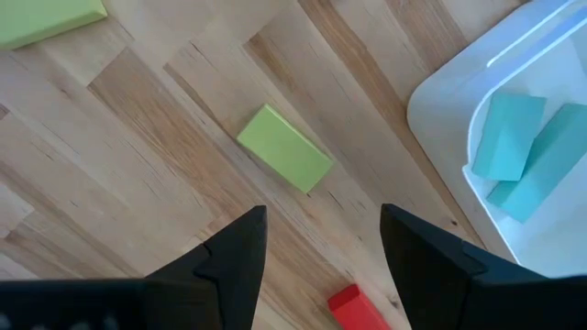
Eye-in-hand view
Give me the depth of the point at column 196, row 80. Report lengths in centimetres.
19.2 centimetres
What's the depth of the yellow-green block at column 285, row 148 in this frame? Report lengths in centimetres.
19.6 centimetres
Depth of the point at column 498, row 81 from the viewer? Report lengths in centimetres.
13.7 centimetres
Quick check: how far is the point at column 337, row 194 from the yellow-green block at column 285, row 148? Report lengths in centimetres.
6.1 centimetres
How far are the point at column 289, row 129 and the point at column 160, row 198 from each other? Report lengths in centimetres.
10.6 centimetres
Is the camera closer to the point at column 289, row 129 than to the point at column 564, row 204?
yes
